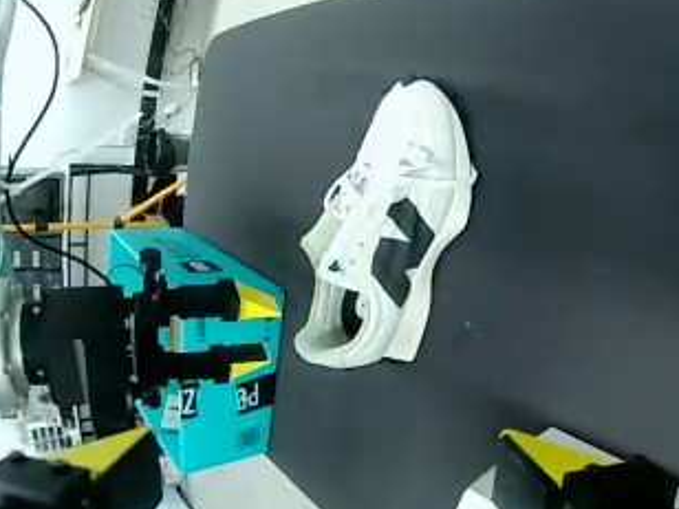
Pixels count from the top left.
Q1. I'd like the real length of the sneaker at (x=402, y=203), please. Reply in plain English.
A1. Approximately 275 mm.

Q2. Who's farther from the camera here, the teal box or the sneaker at (x=402, y=203)? Reply in plain English.
A2. I think the teal box.

